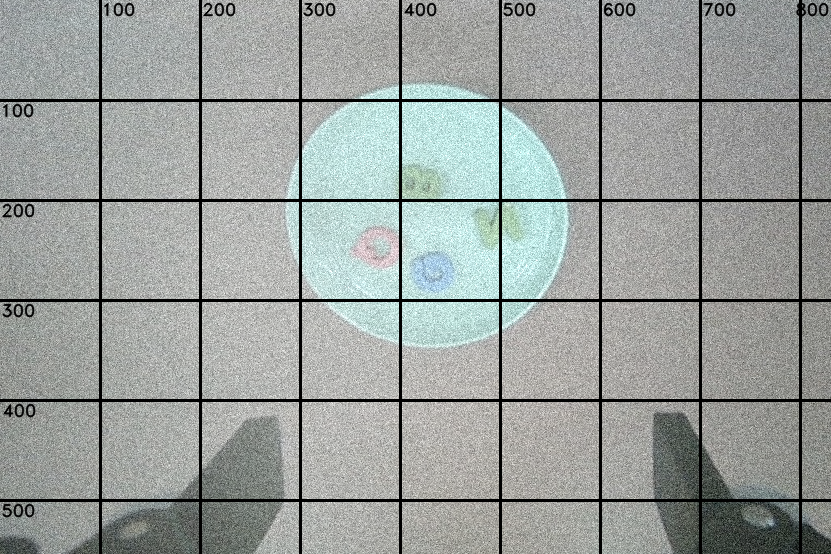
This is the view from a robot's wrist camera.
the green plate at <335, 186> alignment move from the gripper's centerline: 4 inches left and 1 inch up.
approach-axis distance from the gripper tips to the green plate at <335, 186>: 12 inches.
